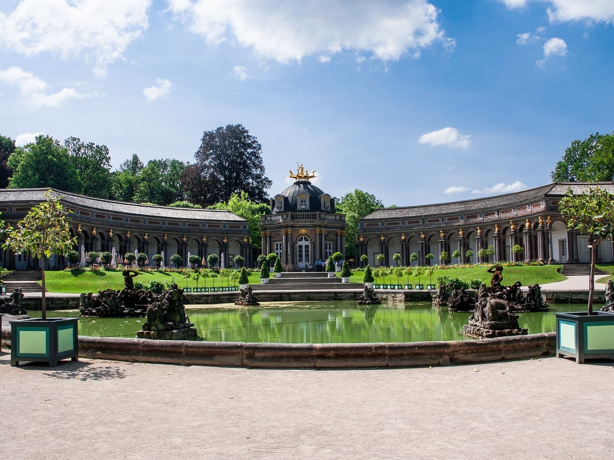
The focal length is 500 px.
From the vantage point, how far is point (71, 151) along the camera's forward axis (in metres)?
66.2

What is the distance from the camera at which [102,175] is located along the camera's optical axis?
2637 inches

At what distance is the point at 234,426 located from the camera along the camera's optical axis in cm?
509

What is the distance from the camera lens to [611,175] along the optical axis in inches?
2074

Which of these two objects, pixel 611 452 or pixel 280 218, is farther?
pixel 280 218

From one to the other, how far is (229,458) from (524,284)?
104ft

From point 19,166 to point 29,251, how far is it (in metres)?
51.2

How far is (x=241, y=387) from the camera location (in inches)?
273

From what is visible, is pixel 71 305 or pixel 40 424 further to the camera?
pixel 71 305

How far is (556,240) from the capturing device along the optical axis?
42795 mm

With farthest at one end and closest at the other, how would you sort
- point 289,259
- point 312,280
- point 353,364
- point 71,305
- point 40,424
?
1. point 289,259
2. point 312,280
3. point 71,305
4. point 353,364
5. point 40,424

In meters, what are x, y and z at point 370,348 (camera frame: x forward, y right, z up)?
(8.39, 1.07, -1.99)

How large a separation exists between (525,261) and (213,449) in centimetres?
4228

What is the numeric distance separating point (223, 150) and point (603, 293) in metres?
53.1

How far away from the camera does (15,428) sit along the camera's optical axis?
4998 millimetres

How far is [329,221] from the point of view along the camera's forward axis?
51.4 m

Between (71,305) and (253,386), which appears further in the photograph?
(71,305)

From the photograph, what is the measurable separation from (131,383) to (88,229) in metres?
40.5

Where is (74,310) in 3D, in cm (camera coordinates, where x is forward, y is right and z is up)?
(2227, -1045, -361)

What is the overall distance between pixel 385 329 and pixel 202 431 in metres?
9.93

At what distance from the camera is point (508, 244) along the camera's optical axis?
48.1 m

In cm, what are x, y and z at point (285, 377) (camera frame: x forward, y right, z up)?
(768, -34, -227)

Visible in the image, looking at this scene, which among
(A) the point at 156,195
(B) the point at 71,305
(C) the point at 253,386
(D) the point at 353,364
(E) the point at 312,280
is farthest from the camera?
(A) the point at 156,195
